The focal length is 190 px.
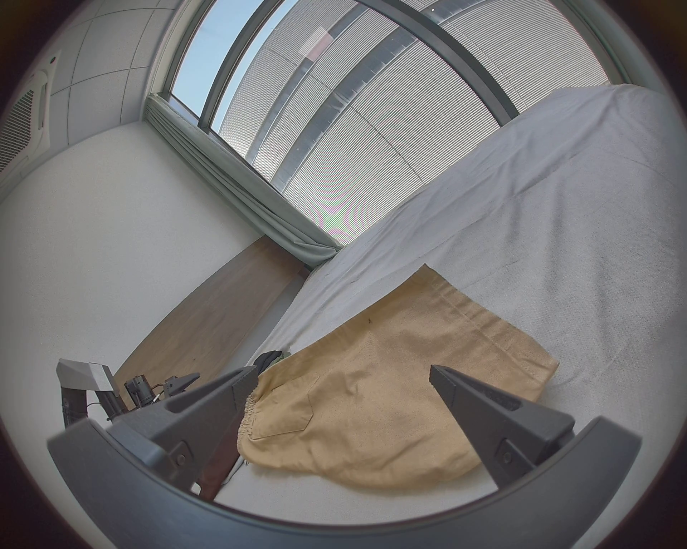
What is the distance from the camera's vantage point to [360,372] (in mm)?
245

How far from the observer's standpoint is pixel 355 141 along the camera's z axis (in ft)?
3.049

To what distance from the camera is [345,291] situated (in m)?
0.567

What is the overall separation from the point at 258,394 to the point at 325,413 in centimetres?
21.3

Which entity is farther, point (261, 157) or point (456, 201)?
point (261, 157)

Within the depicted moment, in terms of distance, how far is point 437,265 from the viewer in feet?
1.002

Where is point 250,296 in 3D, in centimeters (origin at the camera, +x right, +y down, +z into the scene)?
(-55.8, 13.2, 106.0)

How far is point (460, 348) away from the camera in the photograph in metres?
0.160

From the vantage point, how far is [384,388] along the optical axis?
0.194 meters

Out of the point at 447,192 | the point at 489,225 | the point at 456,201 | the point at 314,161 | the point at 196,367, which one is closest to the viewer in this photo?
the point at 489,225

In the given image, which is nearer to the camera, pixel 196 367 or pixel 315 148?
pixel 196 367

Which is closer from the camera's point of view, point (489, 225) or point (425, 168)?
point (489, 225)

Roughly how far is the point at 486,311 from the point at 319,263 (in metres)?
1.202

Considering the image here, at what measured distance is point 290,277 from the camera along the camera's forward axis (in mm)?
1304

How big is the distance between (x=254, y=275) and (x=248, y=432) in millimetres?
1010

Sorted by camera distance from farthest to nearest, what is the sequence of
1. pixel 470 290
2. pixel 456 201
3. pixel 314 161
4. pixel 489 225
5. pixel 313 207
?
pixel 313 207, pixel 314 161, pixel 456 201, pixel 489 225, pixel 470 290

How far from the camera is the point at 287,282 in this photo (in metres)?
1.268

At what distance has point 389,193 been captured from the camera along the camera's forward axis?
1050 mm

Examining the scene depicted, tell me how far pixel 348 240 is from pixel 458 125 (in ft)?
3.252

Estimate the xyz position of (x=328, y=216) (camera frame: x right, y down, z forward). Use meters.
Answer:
(-0.093, -0.399, 1.240)

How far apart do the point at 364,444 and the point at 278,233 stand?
127.4cm

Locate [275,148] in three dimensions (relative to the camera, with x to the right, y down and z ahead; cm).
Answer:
(-46.0, -87.0, 108.9)

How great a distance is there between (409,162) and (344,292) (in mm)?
854
